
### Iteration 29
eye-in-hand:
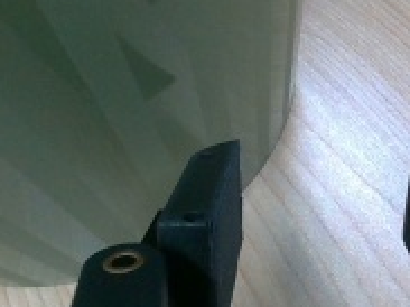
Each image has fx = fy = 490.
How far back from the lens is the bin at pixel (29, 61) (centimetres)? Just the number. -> 8.7

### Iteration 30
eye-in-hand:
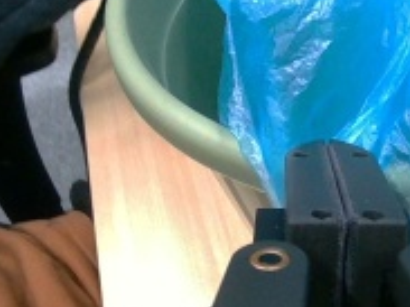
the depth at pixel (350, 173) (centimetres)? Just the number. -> 9.0
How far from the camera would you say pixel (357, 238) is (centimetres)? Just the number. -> 7.4

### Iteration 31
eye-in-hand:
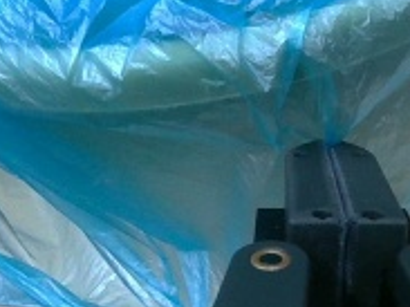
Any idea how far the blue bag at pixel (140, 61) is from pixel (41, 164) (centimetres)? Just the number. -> 3.8
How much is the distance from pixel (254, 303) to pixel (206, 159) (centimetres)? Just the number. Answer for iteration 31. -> 5.8
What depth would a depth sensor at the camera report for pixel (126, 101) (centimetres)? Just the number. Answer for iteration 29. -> 10.6
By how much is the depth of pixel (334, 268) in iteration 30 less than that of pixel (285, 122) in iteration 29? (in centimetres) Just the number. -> 9.5
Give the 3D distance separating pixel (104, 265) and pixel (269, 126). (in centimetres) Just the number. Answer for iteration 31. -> 8.8
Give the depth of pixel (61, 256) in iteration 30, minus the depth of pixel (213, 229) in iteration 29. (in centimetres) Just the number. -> 34.3
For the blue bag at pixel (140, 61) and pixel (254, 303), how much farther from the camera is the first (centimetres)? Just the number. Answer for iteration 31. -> 3.0
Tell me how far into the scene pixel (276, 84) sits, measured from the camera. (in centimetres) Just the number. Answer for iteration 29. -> 14.4
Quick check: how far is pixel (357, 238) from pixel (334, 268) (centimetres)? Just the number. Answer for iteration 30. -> 0.6
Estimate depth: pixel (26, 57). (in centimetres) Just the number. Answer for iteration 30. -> 45.1
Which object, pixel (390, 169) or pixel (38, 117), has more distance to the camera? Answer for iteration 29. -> pixel (390, 169)
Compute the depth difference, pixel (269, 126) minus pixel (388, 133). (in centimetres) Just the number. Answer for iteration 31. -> -2.8
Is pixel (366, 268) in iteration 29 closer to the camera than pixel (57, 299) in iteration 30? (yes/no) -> Yes.
